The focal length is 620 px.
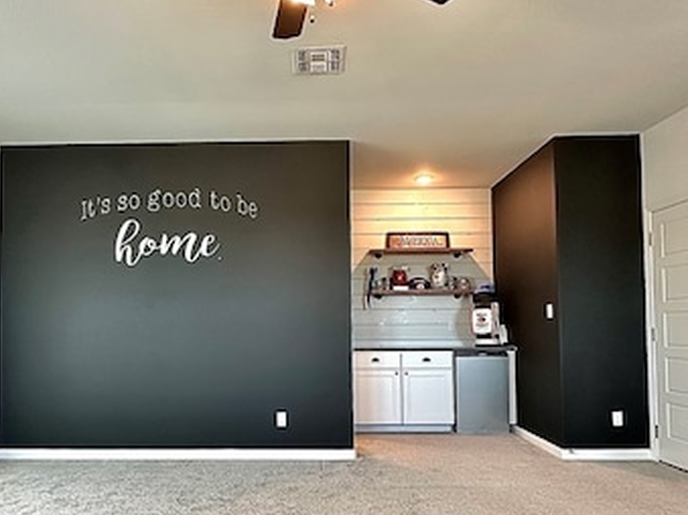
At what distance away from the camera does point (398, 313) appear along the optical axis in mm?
7292

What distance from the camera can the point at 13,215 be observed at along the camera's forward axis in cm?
520

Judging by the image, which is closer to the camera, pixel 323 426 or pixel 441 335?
pixel 323 426

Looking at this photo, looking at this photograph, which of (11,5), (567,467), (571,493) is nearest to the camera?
(11,5)

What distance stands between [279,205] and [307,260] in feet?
1.73

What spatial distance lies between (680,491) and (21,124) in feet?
17.7

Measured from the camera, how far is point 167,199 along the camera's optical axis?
5.27 metres

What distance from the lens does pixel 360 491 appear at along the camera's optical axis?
406 cm

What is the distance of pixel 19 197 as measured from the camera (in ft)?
17.2

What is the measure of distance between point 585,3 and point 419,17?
2.58ft

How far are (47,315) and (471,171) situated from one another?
4.33 metres

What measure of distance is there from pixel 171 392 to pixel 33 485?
130 cm

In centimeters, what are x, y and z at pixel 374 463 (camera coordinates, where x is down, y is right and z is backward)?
(167, 23, -493)

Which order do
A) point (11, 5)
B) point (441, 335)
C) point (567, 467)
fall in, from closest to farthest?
1. point (11, 5)
2. point (567, 467)
3. point (441, 335)

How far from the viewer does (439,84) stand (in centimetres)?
418

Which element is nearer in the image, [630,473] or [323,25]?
[323,25]

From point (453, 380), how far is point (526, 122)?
2.82 metres

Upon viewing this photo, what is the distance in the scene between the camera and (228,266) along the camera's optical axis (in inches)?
206

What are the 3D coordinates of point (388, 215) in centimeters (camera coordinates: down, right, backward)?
(-45, 49, -731)

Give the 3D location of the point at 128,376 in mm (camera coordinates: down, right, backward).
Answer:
(1010, -1828, -5062)

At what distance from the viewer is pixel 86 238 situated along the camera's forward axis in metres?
5.21

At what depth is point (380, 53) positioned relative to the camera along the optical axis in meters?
3.68

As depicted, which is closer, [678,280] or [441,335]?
[678,280]
